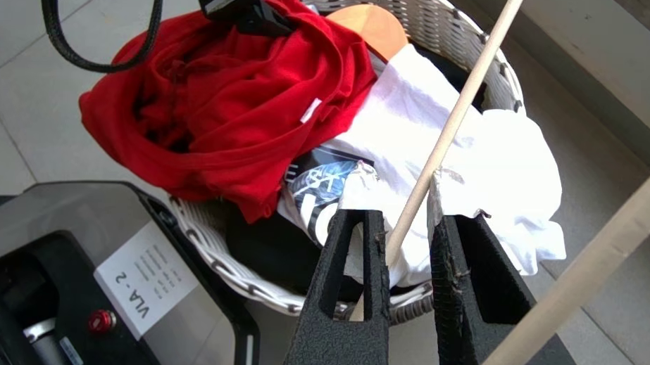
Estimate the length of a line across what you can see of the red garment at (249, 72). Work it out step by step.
Physical size ≈ 19.8 cm
Endpoints: (151, 183), (308, 8)
Size in pixels = √((308 − 151)² + (183 − 8)²) = 235 px
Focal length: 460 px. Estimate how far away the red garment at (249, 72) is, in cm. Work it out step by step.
Depth = focal length × physical size ÷ size in pixels = 460 × 19.8 ÷ 235 = 38.8 cm
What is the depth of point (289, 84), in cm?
37.0
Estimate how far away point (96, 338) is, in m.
0.523
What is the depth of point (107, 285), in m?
0.530
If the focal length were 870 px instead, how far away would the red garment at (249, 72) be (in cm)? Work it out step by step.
Depth = focal length × physical size ÷ size in pixels = 870 × 19.8 ÷ 235 = 73.3 cm
